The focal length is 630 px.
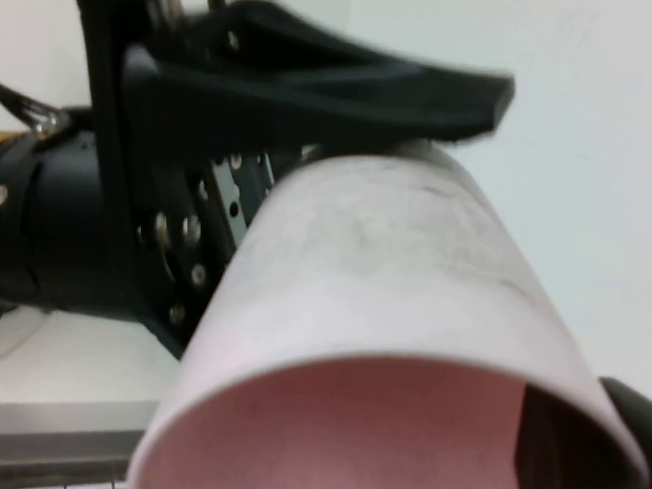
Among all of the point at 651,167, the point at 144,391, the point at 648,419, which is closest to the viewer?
the point at 648,419

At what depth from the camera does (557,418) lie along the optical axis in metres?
0.096

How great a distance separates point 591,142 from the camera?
61.3cm

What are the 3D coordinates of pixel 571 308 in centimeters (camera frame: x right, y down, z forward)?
(24.6, 6.5, 64.5)

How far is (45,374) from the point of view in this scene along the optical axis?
71.4 centimetres

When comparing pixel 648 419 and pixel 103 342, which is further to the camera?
pixel 103 342

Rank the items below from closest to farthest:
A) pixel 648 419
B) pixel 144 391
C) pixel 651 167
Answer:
pixel 648 419 < pixel 651 167 < pixel 144 391

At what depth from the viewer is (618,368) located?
0.605m

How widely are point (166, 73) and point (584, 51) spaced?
563 mm

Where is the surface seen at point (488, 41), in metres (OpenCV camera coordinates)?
(0.179, -0.225, 0.713)

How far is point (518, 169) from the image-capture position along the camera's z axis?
687mm

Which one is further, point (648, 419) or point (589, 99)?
point (589, 99)

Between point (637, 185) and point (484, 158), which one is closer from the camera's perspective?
point (637, 185)

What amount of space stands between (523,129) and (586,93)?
82mm

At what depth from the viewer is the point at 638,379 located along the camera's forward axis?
587 mm

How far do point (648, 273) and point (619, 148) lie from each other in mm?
116

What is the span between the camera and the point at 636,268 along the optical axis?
58.2 centimetres

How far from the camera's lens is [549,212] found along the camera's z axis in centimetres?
65.8

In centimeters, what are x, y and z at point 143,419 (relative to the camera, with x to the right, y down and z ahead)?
(-19.6, 18.8, 68.3)

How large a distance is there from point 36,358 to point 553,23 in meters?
0.673

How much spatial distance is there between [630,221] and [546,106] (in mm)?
147

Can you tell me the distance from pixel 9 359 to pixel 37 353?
0.099ft

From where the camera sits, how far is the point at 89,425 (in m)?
0.663
